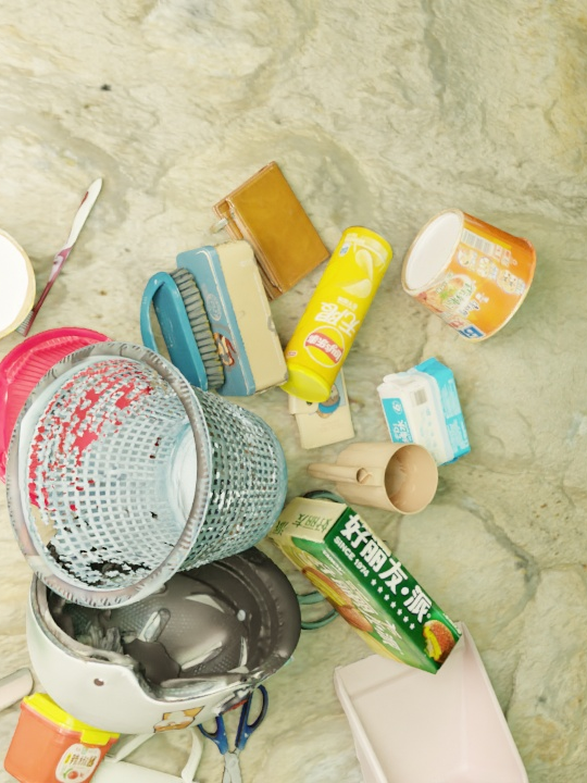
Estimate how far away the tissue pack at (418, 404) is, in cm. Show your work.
Edge pixels: (413, 367), (439, 465)
True size across the line of sight ~ 12.9 cm
Size in the image = sqrt((439 - 413)**2 + (465 - 367)**2) = 101 px
Focal length ~ 1000 px
Distance from the camera = focal length * true size / size in the image = 1000 * 12.9 / 101 = 127.7 cm
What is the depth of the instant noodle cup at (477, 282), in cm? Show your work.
Edge pixels: (411, 244), (522, 303)
True size across the line of sight ~ 15.8 cm
Size in the image = sqrt((522 - 411)**2 + (303 - 244)**2) = 126 px
Distance from the camera = focal length * true size / size in the image = 1000 * 15.8 / 126 = 125.4 cm
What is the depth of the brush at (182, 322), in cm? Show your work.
Edge pixels: (177, 268), (215, 392)
True size across the line of sight ~ 13.9 cm
Size in the image = sqrt((215 - 177)**2 + (392 - 268)**2) = 130 px
Distance from the camera = focal length * true size / size in the image = 1000 * 13.9 / 130 = 106.9 cm
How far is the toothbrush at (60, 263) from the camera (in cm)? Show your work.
Edge pixels: (99, 178), (24, 335)
True size across the line of sight ~ 18.0 cm
Size in the image = sqrt((99 - 24)**2 + (335 - 178)**2) = 174 px
Distance from the camera = focal length * true size / size in the image = 1000 * 18.0 / 174 = 103.4 cm
